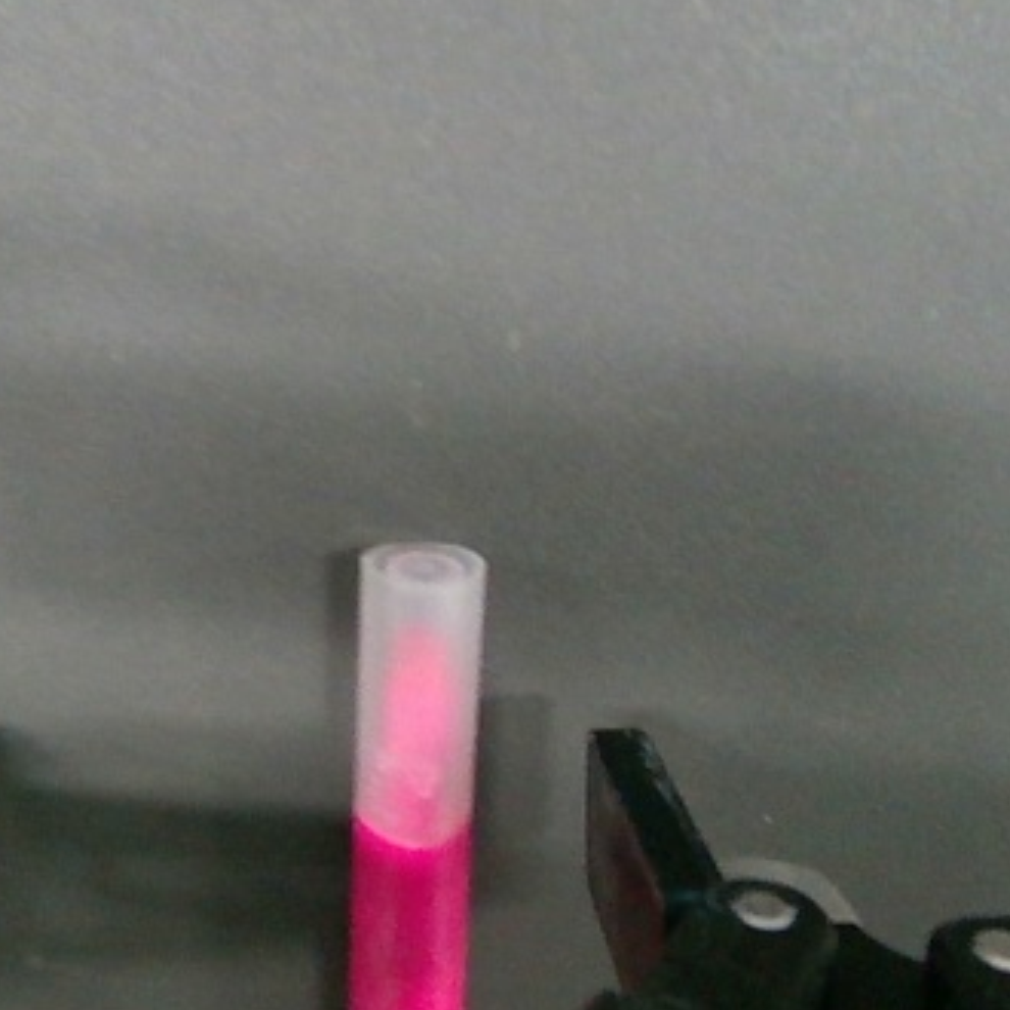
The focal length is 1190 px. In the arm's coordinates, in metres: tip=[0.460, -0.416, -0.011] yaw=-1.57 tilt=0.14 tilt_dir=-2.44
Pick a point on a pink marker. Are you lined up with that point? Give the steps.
Pink marker: pixel (408, 947)
Going straight down, the gripper lands at: (283, 822)
Error right in the image ~ 0.016 m
Error up in the image ~ -0.009 m
Image right, in the arm's axes = (cos(yaw), sin(yaw)) = (cos(-1.57), sin(-1.57)) = (0.001, -1.000)
Image up, in the arm's axes = (-sin(yaw), cos(yaw)) = (1.000, 0.001)
Move = error right * image right + error up * image up = 0.016 * (0.001, -1.000) + (-0.009) * (1.000, 0.001) = (-0.009, -0.016) m
Goal = tip + move = (0.460, -0.416) + (-0.009, -0.016) = (0.451, -0.432) m
Length of the move = sqrt((-0.009)**2 + (-0.016)**2) = 0.018 m
Lined up (within 0.02 m)? 0.018 < 0.02, so yes
